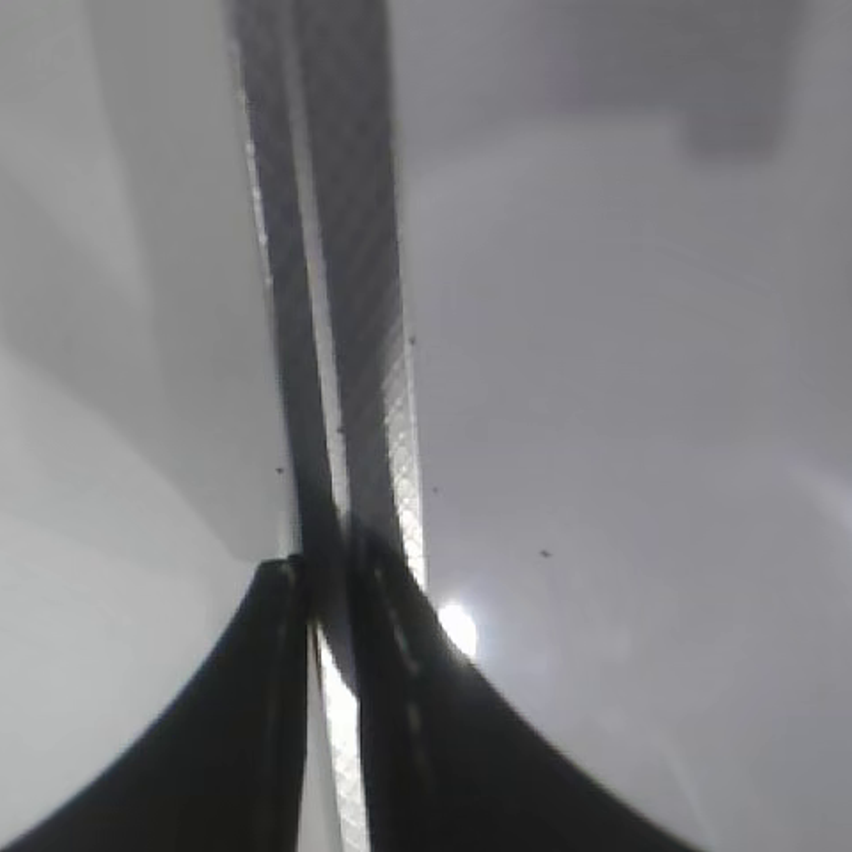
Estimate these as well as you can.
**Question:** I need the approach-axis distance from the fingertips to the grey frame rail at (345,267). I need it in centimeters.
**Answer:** 1.6 cm

